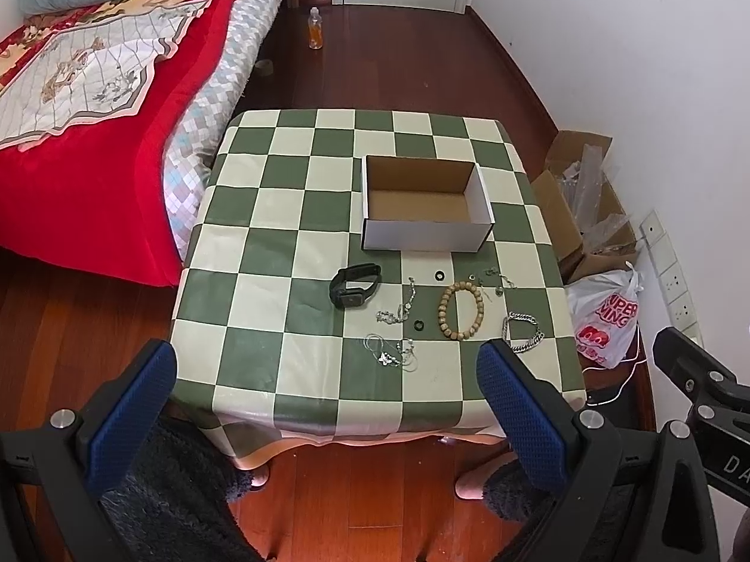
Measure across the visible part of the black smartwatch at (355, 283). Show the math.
Physical size ≈ 5.7 cm
Edge pixels: (353, 265), (358, 307)
Size in the image = sqrt((358 - 353)^2 + (307 - 265)^2) = 42 px
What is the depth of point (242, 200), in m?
0.576
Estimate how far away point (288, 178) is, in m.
0.601
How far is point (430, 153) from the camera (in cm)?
63.3
